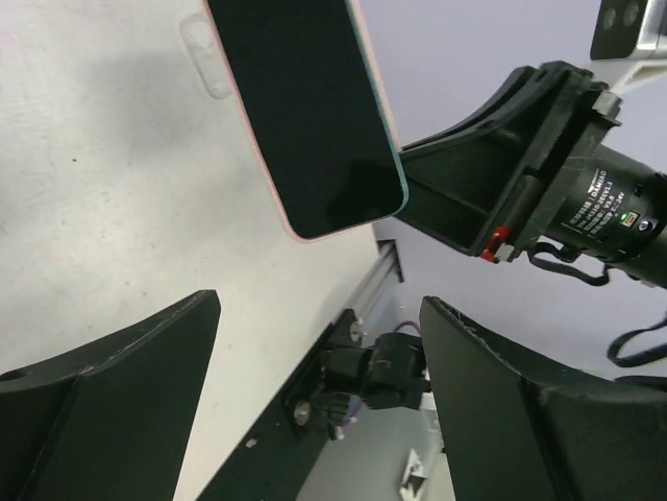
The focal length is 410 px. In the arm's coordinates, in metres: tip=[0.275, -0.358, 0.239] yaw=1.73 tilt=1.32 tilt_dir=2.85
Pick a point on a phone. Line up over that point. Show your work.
Phone: pixel (306, 82)
Going straight down, the gripper lands at: (31, 308)
Offset right in the picture ≈ 0.028 m
Offset up in the picture ≈ 0.112 m
Picture right, in the arm's axes = (cos(yaw), sin(yaw)) = (cos(1.73), sin(1.73)) = (-0.159, 0.987)
Picture up, in the arm's axes = (-sin(yaw), cos(yaw)) = (-0.987, -0.159)
Move = offset right × picture right + offset up × picture up = 0.028 × (-0.159, 0.987) + 0.112 × (-0.987, -0.159) = (-0.115, 0.010) m
Goal = tip + move = (0.275, -0.358) + (-0.115, 0.010) = (0.160, -0.348) m
Distance to move = √((-0.115)² + 0.010²) = 0.115 m
Lined up before the move (within 0.02 m)? 0.115 ≥ 0.02, so no
